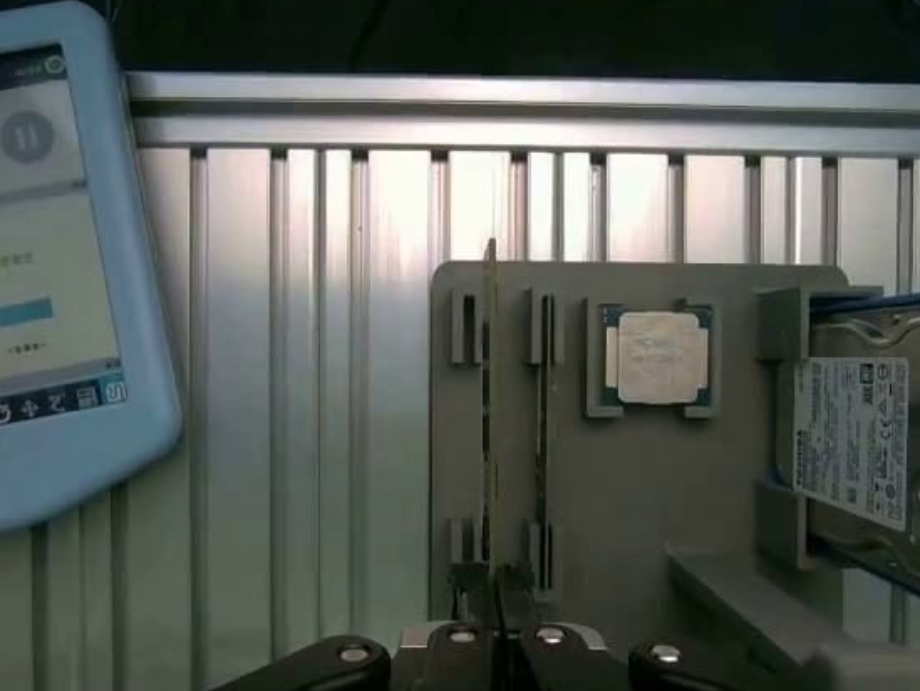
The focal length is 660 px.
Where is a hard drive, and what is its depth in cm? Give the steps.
Pixel: (890, 441)
Endpoints: (883, 299), (883, 576)
Apparent span = 576 - 299 = 277 px
True span ≈ 10.5 cm
Distance = focal length * true span / apparent span = 660 * 10.5 / 277 = 25.0 cm
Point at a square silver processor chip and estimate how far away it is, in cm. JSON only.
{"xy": [659, 358], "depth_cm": 31.1}
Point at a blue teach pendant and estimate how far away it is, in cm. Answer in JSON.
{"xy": [19, 274], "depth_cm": 29.3}
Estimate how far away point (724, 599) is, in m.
0.264
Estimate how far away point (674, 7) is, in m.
1.159
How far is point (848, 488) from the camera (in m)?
0.261
